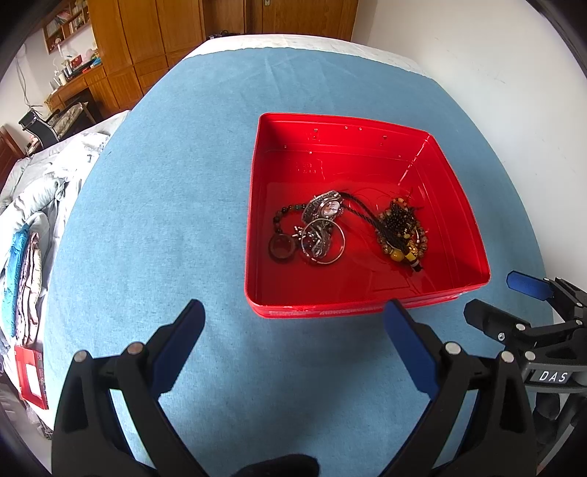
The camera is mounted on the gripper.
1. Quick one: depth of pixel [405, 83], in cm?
50.8
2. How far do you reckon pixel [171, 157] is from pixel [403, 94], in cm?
57.3
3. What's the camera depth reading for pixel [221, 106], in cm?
35.5
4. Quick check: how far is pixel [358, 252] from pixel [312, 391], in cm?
15.6
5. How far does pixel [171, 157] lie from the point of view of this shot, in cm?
29.4
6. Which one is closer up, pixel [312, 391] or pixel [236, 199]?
pixel [312, 391]
